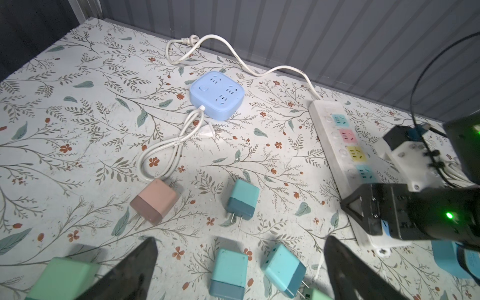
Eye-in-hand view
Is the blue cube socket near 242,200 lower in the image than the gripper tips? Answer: No.
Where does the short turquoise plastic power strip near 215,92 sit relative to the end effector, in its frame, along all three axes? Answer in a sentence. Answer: Along the gripper's own axes, the short turquoise plastic power strip near 215,92 is offset from the fingertips by 4.6 centimeters left, 3.2 centimeters up and 30.0 centimeters forward.
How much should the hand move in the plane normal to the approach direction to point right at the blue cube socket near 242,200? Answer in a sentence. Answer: In the gripper's frame, pointing the fingers straight at the blue cube socket near 242,200 calls for a shift of 0.6 centimeters right and 8.9 centimeters down.
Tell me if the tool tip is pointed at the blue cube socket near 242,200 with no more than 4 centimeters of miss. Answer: No
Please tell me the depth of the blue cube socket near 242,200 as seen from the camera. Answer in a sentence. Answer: From the viewpoint of this photo, the blue cube socket near 242,200 is 25.3 centimeters away.
